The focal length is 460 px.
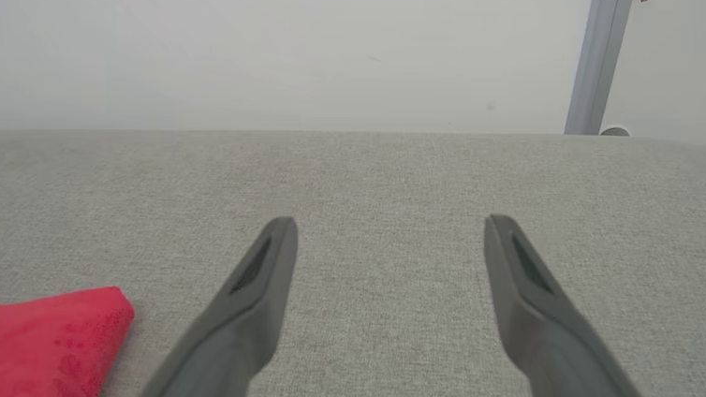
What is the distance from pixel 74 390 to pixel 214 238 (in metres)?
0.125

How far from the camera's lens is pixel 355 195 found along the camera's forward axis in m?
0.358

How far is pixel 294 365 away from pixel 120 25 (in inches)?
22.08

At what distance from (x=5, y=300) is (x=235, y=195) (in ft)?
0.510

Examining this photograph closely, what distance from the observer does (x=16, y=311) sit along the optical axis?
0.249m

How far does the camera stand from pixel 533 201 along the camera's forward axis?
1.124ft

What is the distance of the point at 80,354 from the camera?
0.767ft

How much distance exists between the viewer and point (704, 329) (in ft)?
0.814

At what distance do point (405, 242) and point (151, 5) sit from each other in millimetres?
500

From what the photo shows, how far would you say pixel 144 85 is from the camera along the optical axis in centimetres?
66.3

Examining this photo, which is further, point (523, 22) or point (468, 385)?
point (523, 22)

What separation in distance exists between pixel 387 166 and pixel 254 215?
118mm

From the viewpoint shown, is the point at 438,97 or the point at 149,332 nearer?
the point at 149,332

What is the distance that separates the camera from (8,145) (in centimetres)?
47.9

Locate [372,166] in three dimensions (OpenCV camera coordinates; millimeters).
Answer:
(16, -28, 393)

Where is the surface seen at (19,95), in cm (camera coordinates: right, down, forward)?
(-49.5, -15.3, 68.9)

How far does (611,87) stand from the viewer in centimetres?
60.4

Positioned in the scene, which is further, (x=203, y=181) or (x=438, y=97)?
(x=438, y=97)

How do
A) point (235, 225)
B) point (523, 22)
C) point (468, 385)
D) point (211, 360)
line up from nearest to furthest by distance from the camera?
point (211, 360) < point (468, 385) < point (235, 225) < point (523, 22)

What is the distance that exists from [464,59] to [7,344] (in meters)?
0.549

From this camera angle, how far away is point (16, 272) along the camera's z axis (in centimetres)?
31.9

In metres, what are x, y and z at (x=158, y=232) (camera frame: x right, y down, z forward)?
(-0.137, 0.024, 0.338)

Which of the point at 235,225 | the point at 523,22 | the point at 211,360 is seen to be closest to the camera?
the point at 211,360
